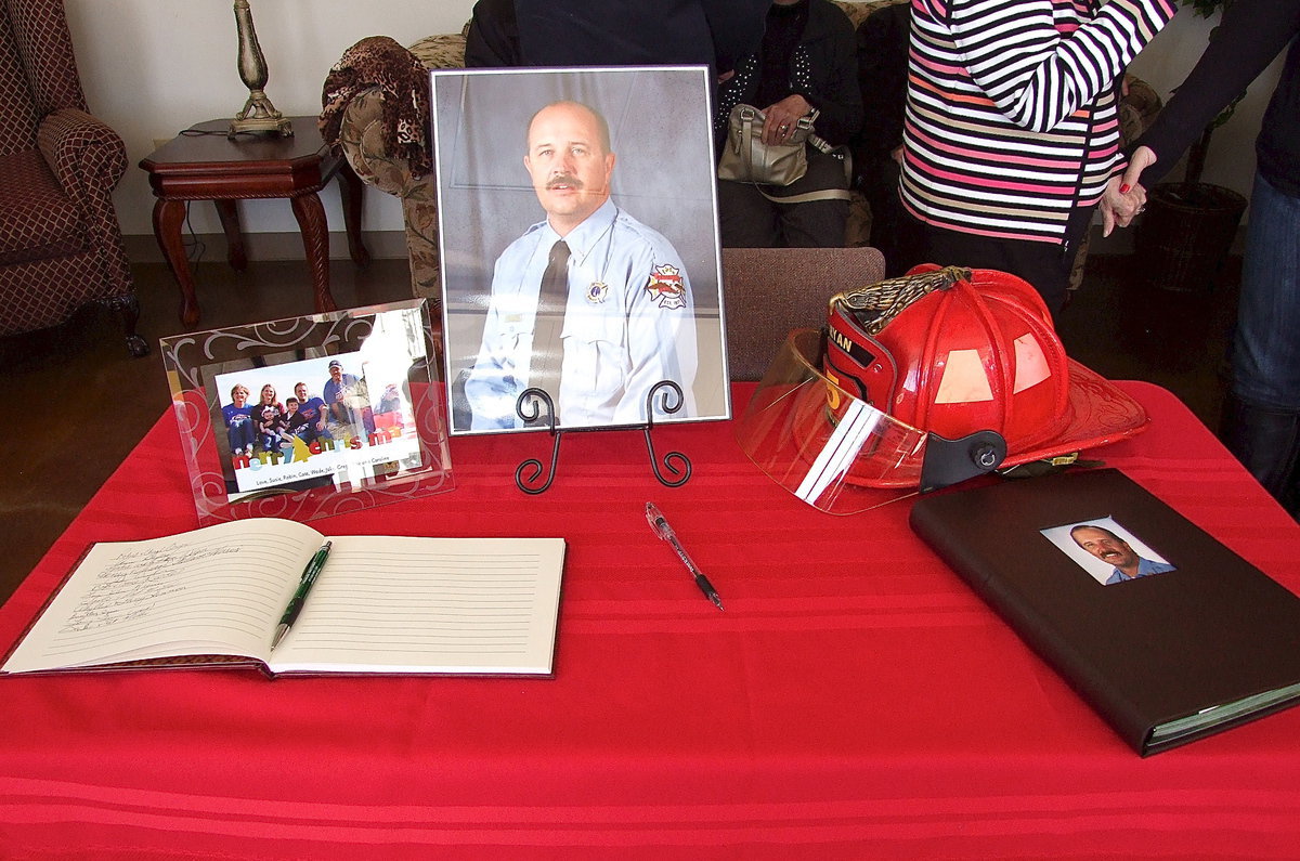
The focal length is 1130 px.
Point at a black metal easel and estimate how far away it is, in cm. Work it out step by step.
Location: (534, 418)
Endpoints: (519, 465), (685, 455)
Span in pixels = √((685 − 519)² + (465 − 455)²) = 166 px
True span ≈ 16.7 cm
Depth = focal length × true span / span in pixels = 1130 × 16.7 / 166 = 113.7 cm
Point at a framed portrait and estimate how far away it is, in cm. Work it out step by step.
Location: (579, 246)
Endpoints: (563, 69), (597, 426)
Span in pixels = √((597 − 563)² + (426 − 69)²) = 359 px
True span ≈ 35.8 cm
Depth = focal length × true span / span in pixels = 1130 × 35.8 / 359 = 112.7 cm
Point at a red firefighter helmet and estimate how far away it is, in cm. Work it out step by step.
Location: (928, 387)
Endpoints: (745, 414), (1131, 399)
Span in pixels = √((1131 − 745)² + (414 − 399)²) = 386 px
True span ≈ 36.9 cm
Depth = focal length × true span / span in pixels = 1130 × 36.9 / 386 = 108.0 cm
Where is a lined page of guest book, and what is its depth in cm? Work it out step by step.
Location: (429, 607)
Endpoints: (294, 625), (559, 590)
Span in pixels = √((559 − 294)² + (625 − 590)²) = 267 px
True span ≈ 22.4 cm
Depth = focal length × true span / span in pixels = 1130 × 22.4 / 267 = 94.8 cm
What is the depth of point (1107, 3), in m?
1.384
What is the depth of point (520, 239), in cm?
112.3
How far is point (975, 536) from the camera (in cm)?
99.1
